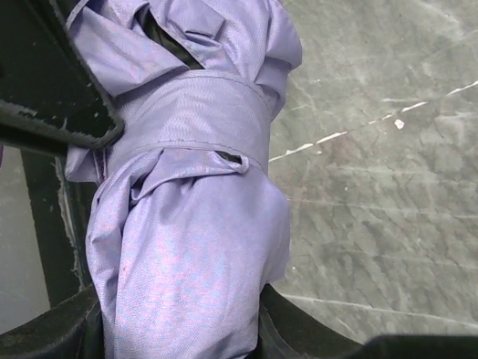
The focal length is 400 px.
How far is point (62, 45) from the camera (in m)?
0.105
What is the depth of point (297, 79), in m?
0.331
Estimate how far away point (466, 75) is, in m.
0.278
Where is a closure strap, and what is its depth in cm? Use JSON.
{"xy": [201, 119], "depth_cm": 11.0}
